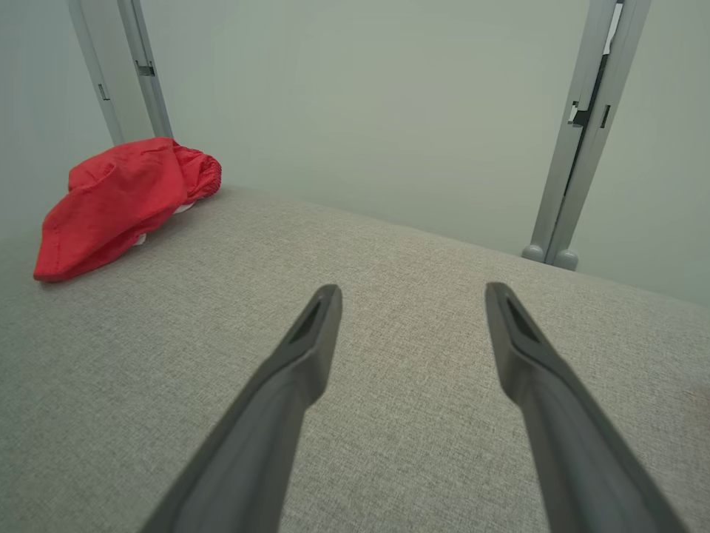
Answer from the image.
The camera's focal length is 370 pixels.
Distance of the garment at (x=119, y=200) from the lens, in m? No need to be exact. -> 0.37 m
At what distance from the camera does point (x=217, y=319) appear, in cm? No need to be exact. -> 31 cm
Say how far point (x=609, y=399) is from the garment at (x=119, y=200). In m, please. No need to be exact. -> 0.44 m
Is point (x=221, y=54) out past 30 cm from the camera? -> yes
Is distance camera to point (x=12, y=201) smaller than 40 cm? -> no
